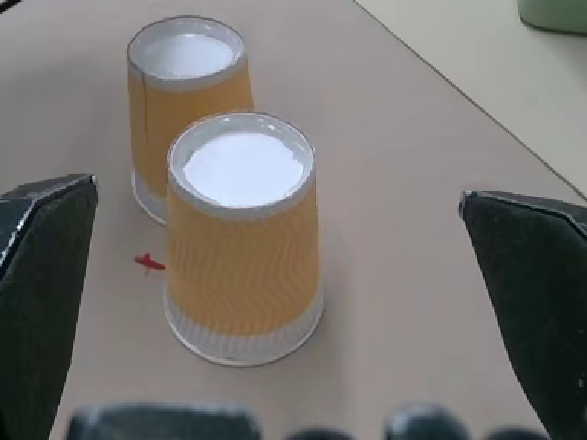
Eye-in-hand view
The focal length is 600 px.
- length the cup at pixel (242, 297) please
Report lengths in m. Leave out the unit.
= 0.100
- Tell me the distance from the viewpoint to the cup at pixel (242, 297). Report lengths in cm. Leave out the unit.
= 21.7
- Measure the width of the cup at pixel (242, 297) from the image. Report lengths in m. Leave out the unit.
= 0.056
